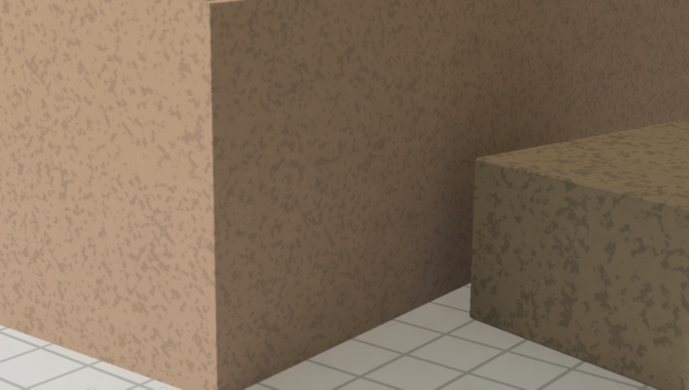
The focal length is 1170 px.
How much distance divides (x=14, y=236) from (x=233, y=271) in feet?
0.31

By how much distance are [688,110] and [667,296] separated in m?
0.29

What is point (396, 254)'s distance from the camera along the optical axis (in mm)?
422

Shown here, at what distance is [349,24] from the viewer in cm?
37.8

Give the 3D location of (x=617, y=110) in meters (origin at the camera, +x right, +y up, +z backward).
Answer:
(0.130, 0.040, -0.555)

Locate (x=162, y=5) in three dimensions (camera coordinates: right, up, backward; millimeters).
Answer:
(-53, 55, -337)

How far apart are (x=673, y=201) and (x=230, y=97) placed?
137 millimetres

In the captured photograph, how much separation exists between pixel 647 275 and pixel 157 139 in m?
0.16

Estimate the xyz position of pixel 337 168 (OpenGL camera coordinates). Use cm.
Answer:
(-0.2, 0.9, -38.5)

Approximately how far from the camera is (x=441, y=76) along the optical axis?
42.7 centimetres

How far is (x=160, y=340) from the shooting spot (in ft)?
1.20

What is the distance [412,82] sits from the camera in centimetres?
41.2

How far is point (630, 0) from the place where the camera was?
547mm

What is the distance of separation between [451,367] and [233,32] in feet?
0.43

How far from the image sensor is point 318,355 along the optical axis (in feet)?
1.29

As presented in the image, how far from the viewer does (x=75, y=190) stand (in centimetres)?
37.7

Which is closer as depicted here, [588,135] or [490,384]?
[490,384]

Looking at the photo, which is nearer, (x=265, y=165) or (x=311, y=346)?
(x=265, y=165)

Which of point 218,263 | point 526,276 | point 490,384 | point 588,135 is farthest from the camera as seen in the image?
point 588,135

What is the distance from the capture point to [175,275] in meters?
0.35

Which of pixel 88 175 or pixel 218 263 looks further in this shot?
pixel 88 175

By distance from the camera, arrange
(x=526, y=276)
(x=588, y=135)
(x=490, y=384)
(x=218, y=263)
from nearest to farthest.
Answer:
(x=218, y=263)
(x=490, y=384)
(x=526, y=276)
(x=588, y=135)
